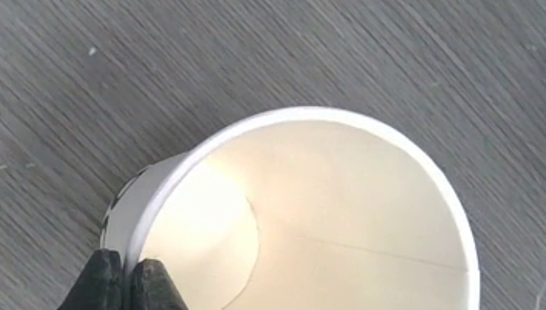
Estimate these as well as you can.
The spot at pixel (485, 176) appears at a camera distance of 0.312 metres.
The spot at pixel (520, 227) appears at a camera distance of 0.319 metres.
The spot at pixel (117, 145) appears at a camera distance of 0.255 metres.
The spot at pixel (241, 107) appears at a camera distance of 0.273 metres.
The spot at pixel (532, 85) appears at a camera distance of 0.320 metres.
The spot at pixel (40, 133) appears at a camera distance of 0.245 metres.
